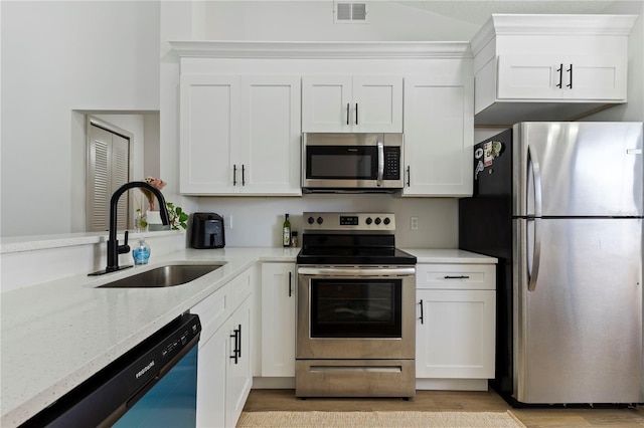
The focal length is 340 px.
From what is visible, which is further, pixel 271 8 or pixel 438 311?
pixel 271 8

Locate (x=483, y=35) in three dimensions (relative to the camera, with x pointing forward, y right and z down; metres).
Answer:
(2.30, 1.09, -1.20)

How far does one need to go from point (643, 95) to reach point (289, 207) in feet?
8.09

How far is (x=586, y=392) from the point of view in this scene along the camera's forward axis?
1999mm

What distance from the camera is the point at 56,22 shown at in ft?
9.95

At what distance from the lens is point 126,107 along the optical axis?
2.97 meters

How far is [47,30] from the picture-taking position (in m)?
3.04

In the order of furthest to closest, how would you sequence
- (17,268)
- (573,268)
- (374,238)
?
(374,238) > (573,268) > (17,268)

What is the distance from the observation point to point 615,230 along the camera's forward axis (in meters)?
1.97

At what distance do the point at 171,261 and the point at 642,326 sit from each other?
2718mm

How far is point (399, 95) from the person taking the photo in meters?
2.48

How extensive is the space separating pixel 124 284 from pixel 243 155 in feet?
4.27

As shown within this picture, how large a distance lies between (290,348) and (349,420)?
0.55 metres

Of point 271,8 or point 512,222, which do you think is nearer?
point 512,222

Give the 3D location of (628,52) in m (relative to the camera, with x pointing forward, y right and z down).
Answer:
(2.22, 1.98, -1.05)

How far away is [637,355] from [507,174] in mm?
1276

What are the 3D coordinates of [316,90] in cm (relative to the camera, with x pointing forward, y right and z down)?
(248, -4, -89)

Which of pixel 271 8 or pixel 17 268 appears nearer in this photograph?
pixel 17 268

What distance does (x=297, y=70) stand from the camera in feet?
8.16

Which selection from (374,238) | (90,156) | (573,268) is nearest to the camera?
(573,268)

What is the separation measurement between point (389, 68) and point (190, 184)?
1671 millimetres

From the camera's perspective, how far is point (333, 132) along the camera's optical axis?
97.3 inches

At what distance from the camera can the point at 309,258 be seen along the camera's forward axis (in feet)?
7.07
